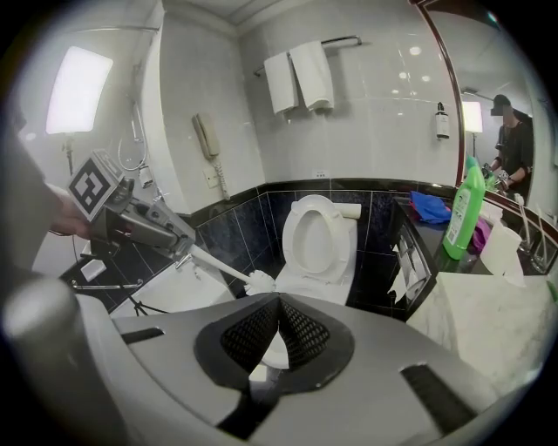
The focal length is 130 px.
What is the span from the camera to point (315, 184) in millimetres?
754

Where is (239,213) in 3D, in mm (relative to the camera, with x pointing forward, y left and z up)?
(757, 239, 64)

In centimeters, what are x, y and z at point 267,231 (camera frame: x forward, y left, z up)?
(101.2, 9.7, -5.2)

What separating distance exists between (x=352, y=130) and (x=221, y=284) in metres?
1.167

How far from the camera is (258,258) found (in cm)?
95.2

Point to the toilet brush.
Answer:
[228, 271]

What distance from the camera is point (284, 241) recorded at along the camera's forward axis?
72.4cm

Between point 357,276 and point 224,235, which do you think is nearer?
point 224,235

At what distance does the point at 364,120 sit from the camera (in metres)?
0.467

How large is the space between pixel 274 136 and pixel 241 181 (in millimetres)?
354

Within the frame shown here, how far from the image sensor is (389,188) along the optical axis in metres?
0.550

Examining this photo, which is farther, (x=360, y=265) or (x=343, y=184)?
(x=360, y=265)

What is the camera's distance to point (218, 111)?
52.9cm

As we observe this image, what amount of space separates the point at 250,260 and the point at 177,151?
0.754 metres

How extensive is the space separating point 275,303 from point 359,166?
73.8 cm

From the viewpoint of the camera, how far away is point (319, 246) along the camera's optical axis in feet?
2.162

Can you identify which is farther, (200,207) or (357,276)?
(357,276)

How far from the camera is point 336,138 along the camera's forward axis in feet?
1.898
